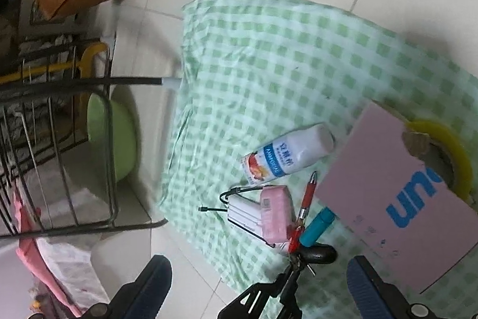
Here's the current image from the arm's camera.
[request] Measuring distance in pixels from the image's bottom edge, which of the blue tube or the small white bottle at x=295, y=150 is farther?
[reply] The small white bottle
[request] If this image were displayed normally, would the blue tube show up on the right or left half?
[reply] Right
